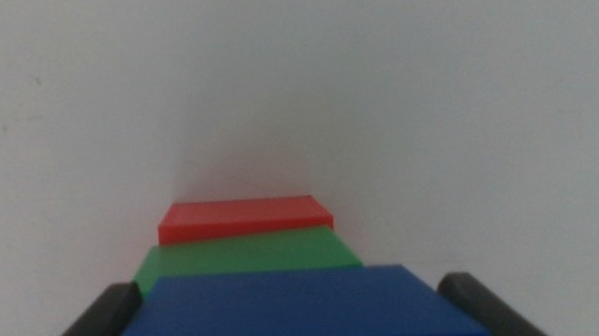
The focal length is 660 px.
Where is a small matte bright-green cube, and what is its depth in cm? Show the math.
Pixel: (309, 248)
Endpoints: (139, 272), (345, 245)
Size in the image = sqrt((345 - 139)^2 + (272 - 245)^2) = 208 px
True size: about 5.9 cm
Distance from the camera = focal length * true size / size in the image = 660 * 5.9 / 208 = 18.7 cm
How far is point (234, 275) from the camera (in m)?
0.14
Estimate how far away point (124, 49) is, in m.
0.23
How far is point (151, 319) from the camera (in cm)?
10.9
